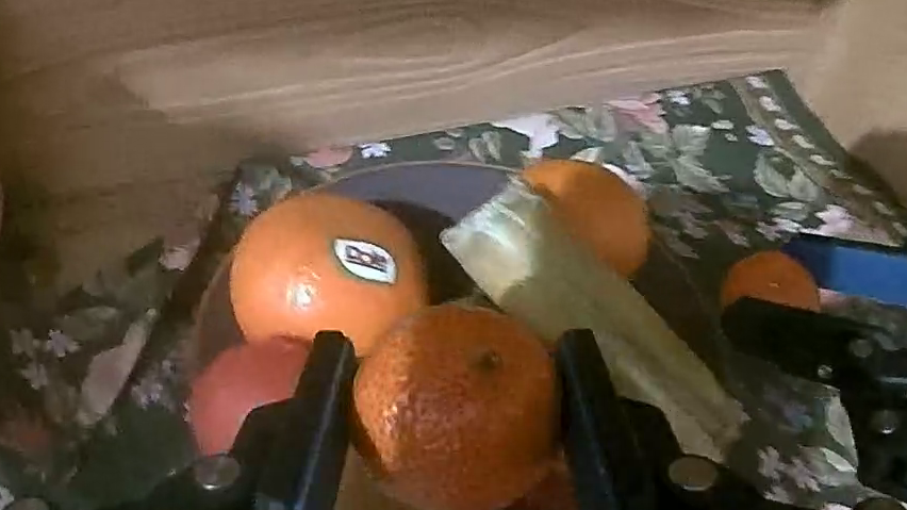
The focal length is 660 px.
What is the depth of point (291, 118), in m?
0.32
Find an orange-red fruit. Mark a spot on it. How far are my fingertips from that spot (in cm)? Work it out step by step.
Where the fingertips would meet: pixel (455, 353), depth ~ 13.1 cm
Orange-red fruit: pixel (454, 425), depth ~ 9.5 cm
Ahead = object depth - fingertip depth = 9.5 - 13.1 = -3.6 cm
Right of the fingertips ~ 0.0 cm
Down from the fingertips ~ 0.2 cm
Total distance = sqrt(ahead**2 + right**2 + down**2) = sqrt((-3.6)**2 + 0.0**2 + 0.2**2) = 3.6 cm
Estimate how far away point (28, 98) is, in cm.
24.7
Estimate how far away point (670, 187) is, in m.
0.35
